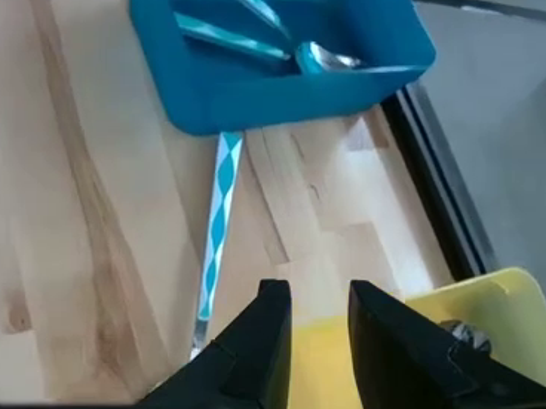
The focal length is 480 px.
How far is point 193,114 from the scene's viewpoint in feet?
0.925

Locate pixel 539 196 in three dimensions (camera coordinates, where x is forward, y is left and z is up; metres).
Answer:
(1.826, -1.025, 0.032)

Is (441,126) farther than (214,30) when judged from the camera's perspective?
Yes

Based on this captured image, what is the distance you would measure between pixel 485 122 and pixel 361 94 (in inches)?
68.06

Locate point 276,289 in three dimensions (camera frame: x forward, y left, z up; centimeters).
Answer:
(9.9, -0.1, -1.8)

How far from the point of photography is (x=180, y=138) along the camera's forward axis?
0.300 metres

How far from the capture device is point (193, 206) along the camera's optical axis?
28.5 centimetres

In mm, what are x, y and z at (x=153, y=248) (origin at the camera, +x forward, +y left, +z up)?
(265, 65, -24)

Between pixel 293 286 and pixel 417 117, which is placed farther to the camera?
pixel 417 117

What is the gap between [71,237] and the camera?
25.0cm

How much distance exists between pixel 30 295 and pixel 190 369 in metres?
0.196

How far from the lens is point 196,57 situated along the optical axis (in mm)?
330

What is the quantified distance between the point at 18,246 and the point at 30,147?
5.6 centimetres

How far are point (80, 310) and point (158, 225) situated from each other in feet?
0.199

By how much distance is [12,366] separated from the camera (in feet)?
0.708

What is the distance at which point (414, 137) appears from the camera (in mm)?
366

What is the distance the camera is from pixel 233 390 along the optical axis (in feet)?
0.198

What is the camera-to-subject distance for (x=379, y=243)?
13.09 inches

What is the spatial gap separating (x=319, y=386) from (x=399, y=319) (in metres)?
0.207

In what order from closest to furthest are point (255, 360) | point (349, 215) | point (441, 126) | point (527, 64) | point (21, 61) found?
1. point (255, 360)
2. point (21, 61)
3. point (349, 215)
4. point (441, 126)
5. point (527, 64)

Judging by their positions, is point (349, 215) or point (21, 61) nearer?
point (21, 61)

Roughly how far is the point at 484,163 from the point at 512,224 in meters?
0.244

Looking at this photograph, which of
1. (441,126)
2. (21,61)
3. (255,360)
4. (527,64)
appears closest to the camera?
(255,360)
